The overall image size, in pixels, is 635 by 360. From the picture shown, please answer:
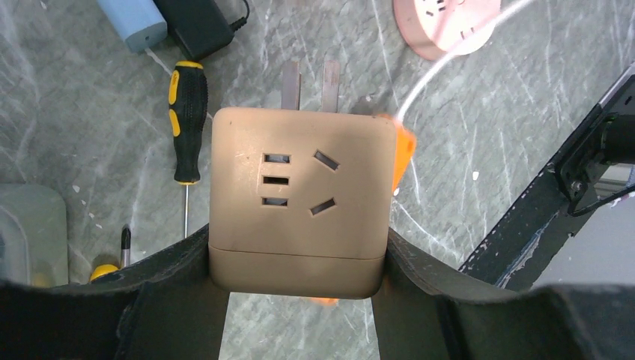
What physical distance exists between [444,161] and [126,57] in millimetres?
297

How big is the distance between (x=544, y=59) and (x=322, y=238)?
417 mm

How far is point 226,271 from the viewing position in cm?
9.5

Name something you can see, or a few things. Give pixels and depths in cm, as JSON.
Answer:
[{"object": "black adapter", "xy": [198, 26], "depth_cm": 20.9}, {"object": "tan cube socket", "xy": [302, 202], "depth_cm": 9.2}]

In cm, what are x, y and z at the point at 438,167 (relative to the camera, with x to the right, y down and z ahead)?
(12.7, -1.5, 33.7)

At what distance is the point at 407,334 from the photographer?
0.267 feet

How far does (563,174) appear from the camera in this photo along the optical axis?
1.324ft

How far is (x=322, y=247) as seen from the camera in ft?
0.309

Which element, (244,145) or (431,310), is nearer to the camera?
(431,310)

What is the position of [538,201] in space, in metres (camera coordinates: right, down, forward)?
(0.281, 0.024, 0.406)

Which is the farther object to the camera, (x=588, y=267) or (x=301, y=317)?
(x=588, y=267)

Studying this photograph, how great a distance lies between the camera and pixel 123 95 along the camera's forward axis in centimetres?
22.1

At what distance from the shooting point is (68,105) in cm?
21.0

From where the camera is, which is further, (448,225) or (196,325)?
(448,225)

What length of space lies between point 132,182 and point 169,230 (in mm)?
44

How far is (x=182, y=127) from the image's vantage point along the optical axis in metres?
0.219

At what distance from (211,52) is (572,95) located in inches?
17.08

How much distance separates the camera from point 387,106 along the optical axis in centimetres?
30.2
